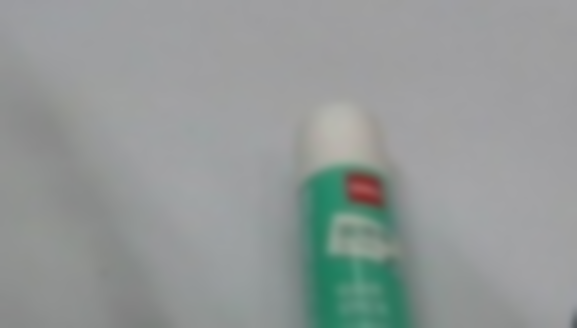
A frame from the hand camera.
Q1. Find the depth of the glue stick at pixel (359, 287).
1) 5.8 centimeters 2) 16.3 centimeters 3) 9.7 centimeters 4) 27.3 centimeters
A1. 2

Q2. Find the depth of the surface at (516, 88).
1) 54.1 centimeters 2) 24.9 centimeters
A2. 2

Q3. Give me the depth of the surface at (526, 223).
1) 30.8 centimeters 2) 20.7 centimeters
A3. 2

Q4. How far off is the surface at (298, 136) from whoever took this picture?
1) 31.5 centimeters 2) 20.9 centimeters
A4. 2

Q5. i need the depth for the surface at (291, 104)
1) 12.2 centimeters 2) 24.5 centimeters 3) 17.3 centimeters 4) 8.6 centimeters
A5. 2

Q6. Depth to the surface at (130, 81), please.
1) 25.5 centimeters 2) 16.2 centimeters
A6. 1

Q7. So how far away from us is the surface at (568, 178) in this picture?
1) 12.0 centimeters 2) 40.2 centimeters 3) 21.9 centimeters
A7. 3

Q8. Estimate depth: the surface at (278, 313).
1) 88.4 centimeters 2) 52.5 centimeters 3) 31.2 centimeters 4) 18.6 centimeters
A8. 4

